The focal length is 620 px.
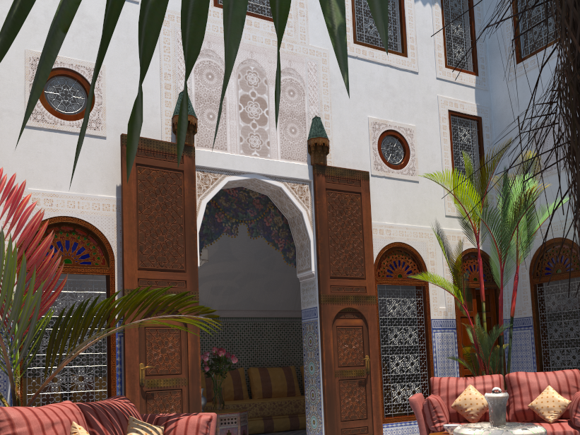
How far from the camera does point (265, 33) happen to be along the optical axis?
5569 millimetres

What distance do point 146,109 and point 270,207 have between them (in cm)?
133

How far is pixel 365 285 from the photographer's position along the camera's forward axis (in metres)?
5.41

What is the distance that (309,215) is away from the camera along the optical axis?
17.6 feet

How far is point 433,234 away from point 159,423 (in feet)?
11.4

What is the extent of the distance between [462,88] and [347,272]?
2.55 m

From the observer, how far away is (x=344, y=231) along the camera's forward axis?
543 cm

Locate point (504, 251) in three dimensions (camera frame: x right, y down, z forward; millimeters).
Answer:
(1731, 276, 4981)

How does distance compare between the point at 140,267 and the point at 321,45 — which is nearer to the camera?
the point at 140,267

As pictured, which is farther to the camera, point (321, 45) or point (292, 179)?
point (321, 45)

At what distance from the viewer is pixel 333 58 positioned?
5.88m

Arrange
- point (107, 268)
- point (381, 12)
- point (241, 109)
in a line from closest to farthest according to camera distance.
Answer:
point (381, 12), point (107, 268), point (241, 109)

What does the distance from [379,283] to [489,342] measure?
1110mm

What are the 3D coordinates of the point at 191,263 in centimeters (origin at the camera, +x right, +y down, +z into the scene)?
(-74, 35, 468)

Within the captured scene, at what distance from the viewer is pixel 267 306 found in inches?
297

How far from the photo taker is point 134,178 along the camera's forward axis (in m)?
4.58

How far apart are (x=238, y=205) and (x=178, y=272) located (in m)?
1.00

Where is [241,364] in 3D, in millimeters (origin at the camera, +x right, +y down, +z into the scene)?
(-581, 1742, 7199)

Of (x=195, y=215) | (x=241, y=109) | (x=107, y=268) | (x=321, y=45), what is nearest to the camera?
(x=107, y=268)

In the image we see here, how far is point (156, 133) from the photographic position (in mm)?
4871

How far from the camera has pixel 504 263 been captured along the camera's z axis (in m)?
5.04

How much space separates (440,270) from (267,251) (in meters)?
2.47

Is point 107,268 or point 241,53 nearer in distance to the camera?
point 107,268
